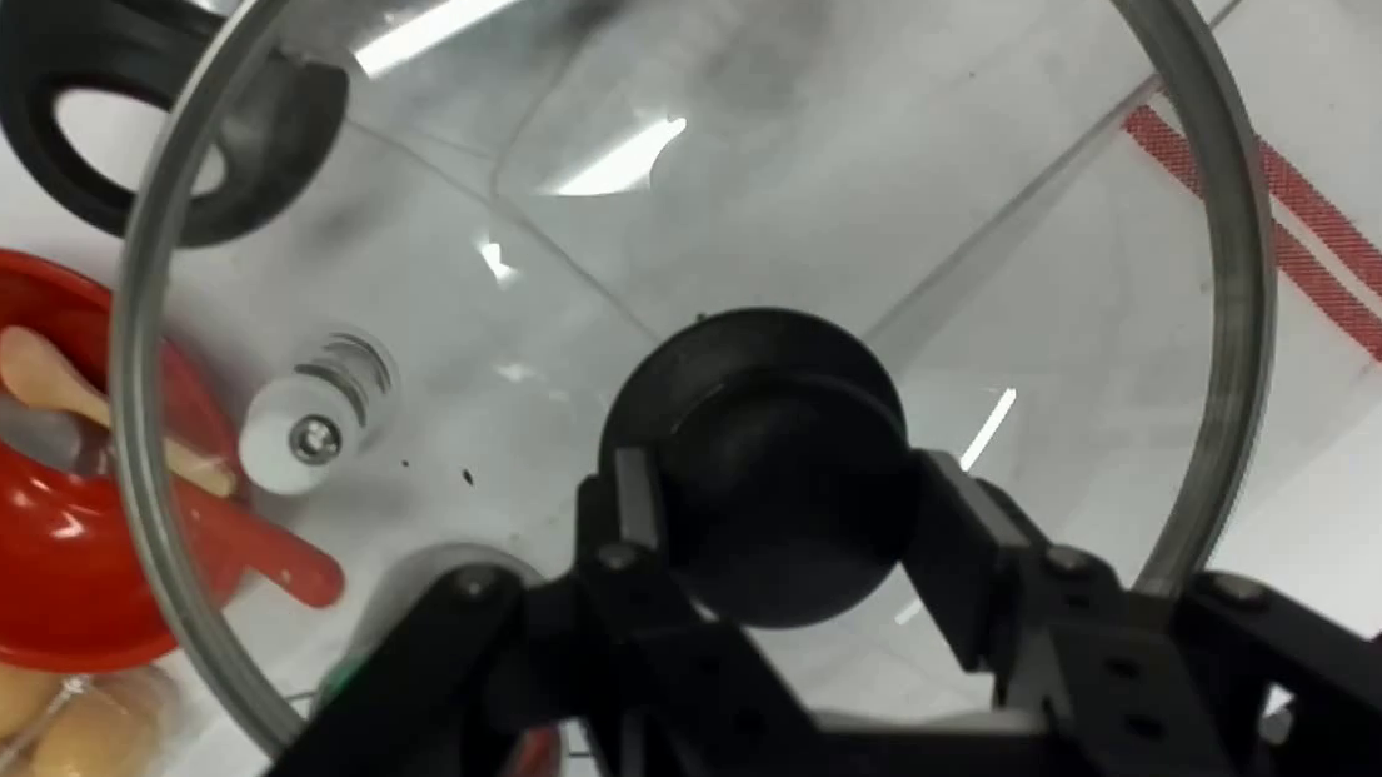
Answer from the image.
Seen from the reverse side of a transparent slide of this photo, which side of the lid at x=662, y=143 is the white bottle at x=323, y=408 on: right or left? Right
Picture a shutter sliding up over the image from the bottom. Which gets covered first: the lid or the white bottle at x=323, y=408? The white bottle
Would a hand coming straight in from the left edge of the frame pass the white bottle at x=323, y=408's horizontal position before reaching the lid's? Yes
